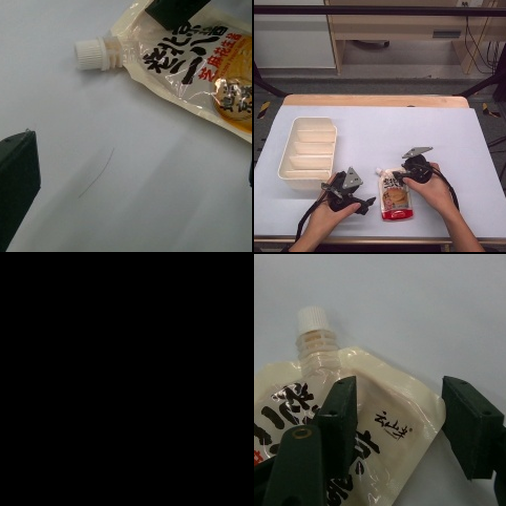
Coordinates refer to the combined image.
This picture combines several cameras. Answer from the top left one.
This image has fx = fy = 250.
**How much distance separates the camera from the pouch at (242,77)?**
139 mm

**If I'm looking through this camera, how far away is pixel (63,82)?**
157 mm

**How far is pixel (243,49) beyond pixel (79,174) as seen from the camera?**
20 mm

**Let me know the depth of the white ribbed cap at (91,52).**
149 mm

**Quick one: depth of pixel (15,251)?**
109 mm

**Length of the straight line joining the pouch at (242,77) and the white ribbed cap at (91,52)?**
87 mm

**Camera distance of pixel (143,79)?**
150 mm

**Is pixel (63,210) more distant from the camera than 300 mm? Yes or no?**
No

